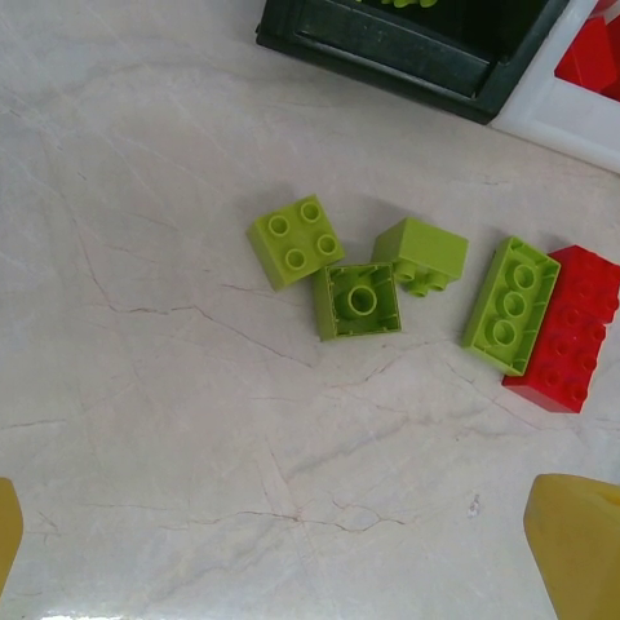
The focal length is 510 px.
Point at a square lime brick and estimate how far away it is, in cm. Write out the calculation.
Location: (293, 239)
Endpoints: (258, 259), (329, 224)
Size in the image = √((329 - 258)² + (259 - 224)²) = 79 px
Real size ≈ 3.5 cm
Depth = focal length × real size / size in the image = 510 × 3.5 / 79 = 22.6 cm
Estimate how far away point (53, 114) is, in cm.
22.4
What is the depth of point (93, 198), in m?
0.22
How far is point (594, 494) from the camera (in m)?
0.08
